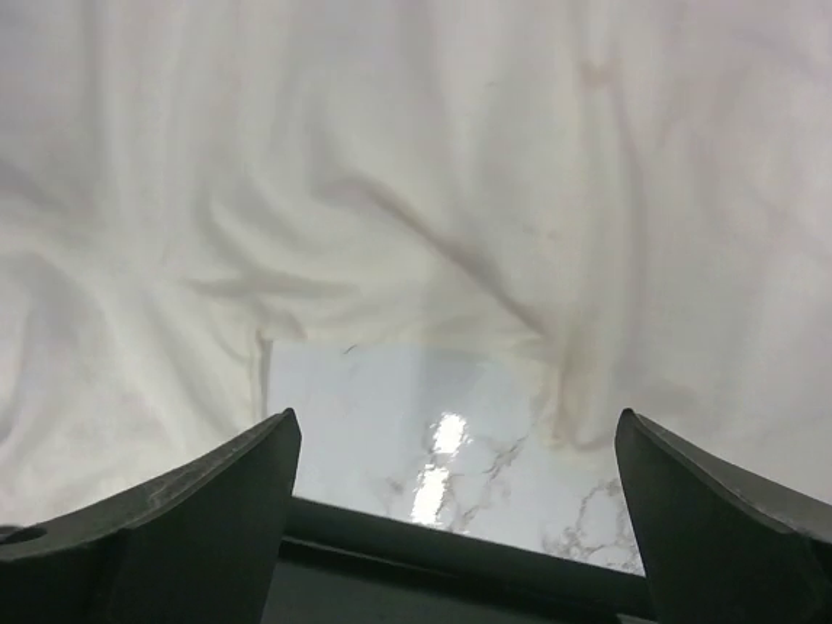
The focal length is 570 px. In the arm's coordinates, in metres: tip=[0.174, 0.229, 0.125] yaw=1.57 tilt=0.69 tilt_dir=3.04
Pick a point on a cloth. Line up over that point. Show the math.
Cloth: pixel (657, 203)
Going straight down, the gripper lands at: (437, 349)
Error right in the image ≈ 0.101 m
Error up in the image ≈ 0.066 m
Image right, in the arm's axes = (cos(yaw), sin(yaw)) = (cos(1.57), sin(1.57)) = (0.001, 1.000)
Image up, in the arm's axes = (-sin(yaw), cos(yaw)) = (-1.000, 0.001)
Move = error right * image right + error up * image up = 0.101 * (0.001, 1.000) + 0.066 * (-1.000, 0.001) = (-0.066, 0.101) m
New position = tip + move = (0.174, 0.229) + (-0.066, 0.101) = (0.108, 0.330) m
Length of the move = sqrt((-0.066)^2 + 0.101^2) = 0.121 m
Lined up to begin with (within 0.02 m)? 0.121 >= 0.02, so no
